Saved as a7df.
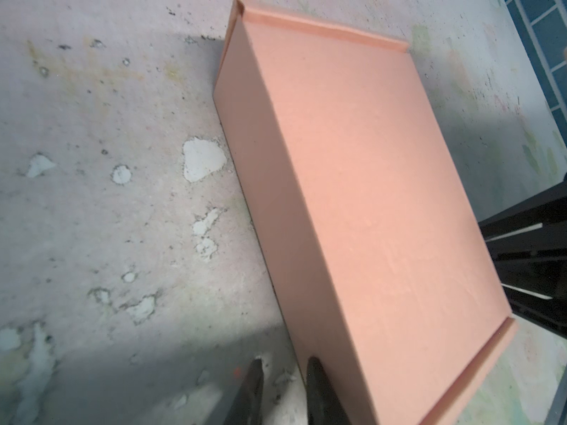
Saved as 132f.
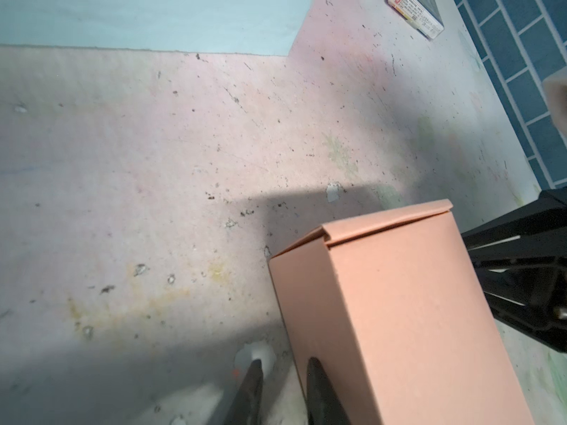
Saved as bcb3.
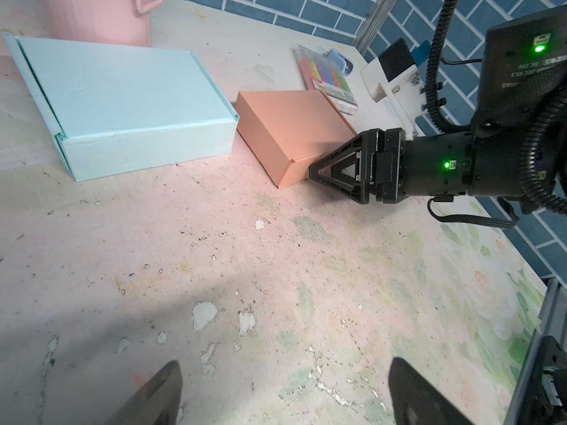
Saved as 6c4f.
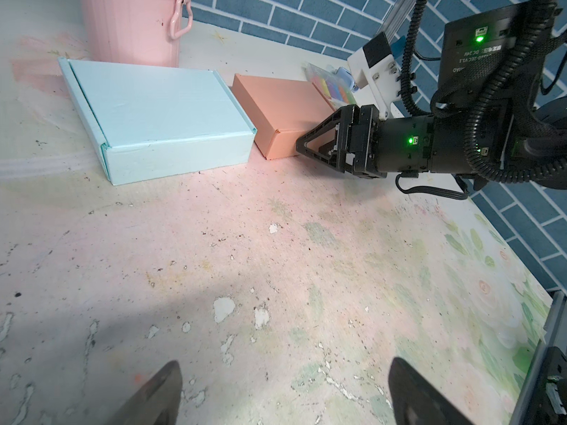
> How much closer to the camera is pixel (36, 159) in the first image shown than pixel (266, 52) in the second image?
7.6 cm
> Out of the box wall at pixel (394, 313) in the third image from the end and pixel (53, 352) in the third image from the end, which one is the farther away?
the box wall at pixel (394, 313) in the third image from the end
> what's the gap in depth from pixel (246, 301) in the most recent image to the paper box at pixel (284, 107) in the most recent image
around 12.5 cm
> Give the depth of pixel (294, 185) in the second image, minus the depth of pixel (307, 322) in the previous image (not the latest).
-8.2 cm
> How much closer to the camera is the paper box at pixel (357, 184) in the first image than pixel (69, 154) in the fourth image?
12.6 cm
